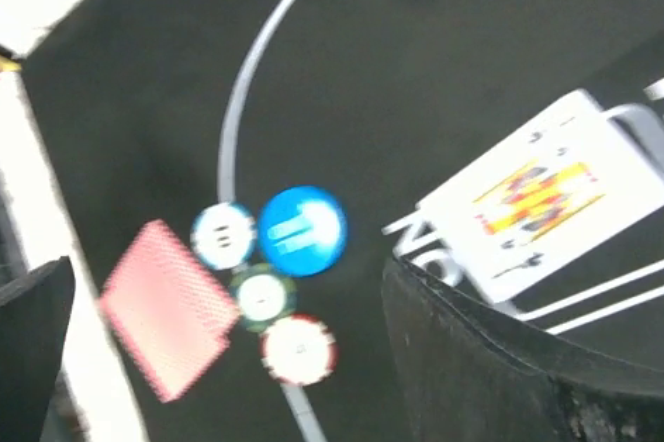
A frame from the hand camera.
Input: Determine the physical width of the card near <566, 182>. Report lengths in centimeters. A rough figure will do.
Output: 6 cm
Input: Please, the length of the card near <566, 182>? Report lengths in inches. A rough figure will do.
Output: 4 in
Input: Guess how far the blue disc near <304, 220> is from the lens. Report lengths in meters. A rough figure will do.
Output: 0.31 m
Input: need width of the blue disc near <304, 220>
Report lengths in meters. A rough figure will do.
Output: 0.05 m
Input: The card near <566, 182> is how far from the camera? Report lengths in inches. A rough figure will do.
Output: 10 in
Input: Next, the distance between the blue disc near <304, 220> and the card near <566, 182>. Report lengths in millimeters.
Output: 132 mm
